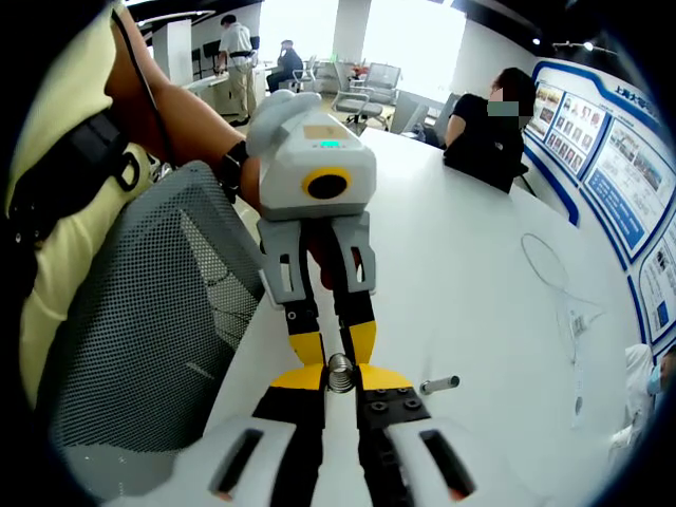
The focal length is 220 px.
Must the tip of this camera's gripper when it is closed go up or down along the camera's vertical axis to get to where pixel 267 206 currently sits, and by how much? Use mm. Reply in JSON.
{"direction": "up", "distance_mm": 95}

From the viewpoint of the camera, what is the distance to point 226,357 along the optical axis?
0.762ft

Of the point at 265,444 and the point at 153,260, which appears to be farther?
the point at 153,260

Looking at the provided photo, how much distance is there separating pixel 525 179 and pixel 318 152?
390.3 centimetres

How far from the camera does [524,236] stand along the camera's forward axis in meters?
0.39

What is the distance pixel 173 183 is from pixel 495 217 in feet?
1.86

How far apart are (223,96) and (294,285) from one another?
3594 mm

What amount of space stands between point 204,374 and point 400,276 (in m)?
0.28

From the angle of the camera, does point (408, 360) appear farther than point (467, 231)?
No

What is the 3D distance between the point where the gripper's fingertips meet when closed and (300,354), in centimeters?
3.5

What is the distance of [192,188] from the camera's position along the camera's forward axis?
161 millimetres

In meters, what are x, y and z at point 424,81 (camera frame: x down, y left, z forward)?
(-2.771, -1.268, 2.442)

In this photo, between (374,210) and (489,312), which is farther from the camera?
(374,210)

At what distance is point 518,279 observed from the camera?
1.025 ft

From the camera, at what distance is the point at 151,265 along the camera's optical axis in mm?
142

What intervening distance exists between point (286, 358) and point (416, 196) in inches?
14.15

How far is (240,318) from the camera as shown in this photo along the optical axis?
250 mm

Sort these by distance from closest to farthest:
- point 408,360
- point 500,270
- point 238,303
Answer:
point 408,360 < point 238,303 < point 500,270

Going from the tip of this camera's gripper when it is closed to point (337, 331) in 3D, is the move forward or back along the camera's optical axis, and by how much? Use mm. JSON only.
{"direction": "forward", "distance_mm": 110}

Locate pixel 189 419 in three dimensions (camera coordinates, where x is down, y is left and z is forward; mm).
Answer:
(187, 179, 164)

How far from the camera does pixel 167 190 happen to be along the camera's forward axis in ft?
0.46

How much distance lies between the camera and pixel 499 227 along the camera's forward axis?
393 mm

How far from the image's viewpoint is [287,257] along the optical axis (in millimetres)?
149

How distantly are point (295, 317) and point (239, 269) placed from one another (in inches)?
5.05

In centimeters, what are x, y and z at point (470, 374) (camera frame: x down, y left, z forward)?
(13.9, -15.7, 21.3)

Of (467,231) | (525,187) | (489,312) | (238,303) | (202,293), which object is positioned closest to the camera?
(202,293)

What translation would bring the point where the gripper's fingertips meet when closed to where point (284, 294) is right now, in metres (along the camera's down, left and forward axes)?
(-0.040, 0.042, 0.017)
